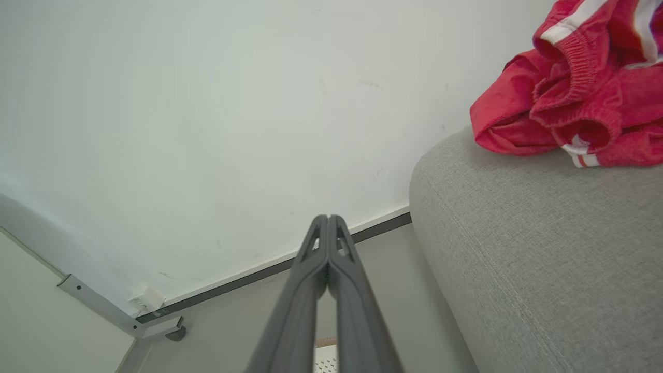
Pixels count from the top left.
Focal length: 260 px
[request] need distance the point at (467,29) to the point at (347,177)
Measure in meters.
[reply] 0.431 m.
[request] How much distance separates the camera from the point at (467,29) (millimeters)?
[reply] 529 mm.
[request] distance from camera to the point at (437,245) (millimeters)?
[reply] 338 mm.
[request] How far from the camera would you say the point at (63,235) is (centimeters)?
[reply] 81.8 cm.
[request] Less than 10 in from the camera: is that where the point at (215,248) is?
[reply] Nope.
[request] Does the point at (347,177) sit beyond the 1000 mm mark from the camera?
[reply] Nope.
